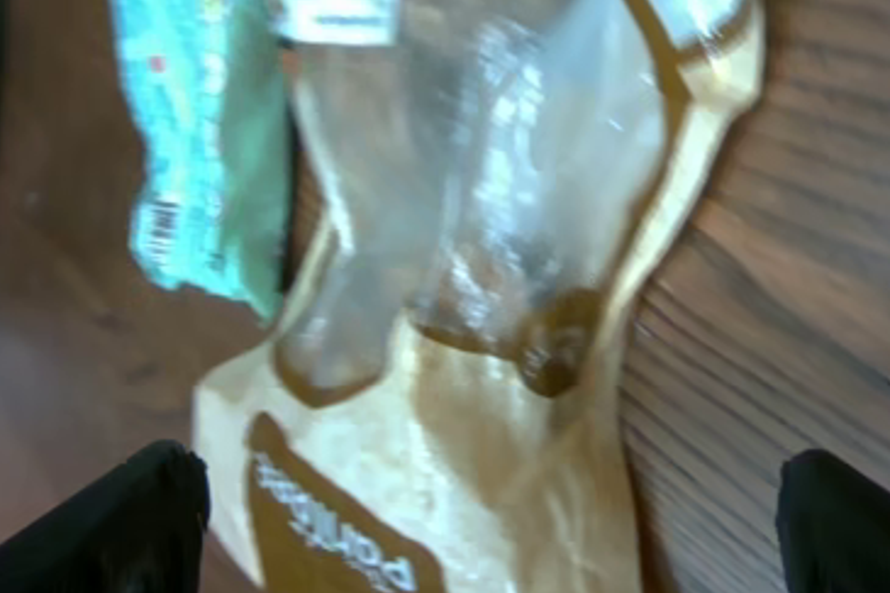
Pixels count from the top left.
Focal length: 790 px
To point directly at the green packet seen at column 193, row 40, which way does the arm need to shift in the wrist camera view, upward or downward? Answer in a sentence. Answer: It's up.
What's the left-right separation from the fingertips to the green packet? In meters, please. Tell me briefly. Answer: From here, 0.094 m left.
